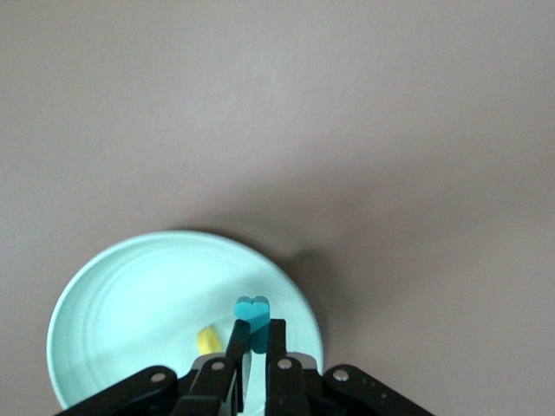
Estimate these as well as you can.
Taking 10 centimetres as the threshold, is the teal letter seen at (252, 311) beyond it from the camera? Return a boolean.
true
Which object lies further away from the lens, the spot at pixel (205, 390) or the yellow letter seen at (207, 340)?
the yellow letter seen at (207, 340)
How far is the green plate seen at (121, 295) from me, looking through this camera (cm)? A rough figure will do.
25 centimetres
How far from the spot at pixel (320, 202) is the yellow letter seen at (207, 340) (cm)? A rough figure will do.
13 centimetres
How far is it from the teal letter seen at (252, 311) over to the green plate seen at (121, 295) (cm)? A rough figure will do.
14 centimetres
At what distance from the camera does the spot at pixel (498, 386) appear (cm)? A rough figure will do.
28 centimetres
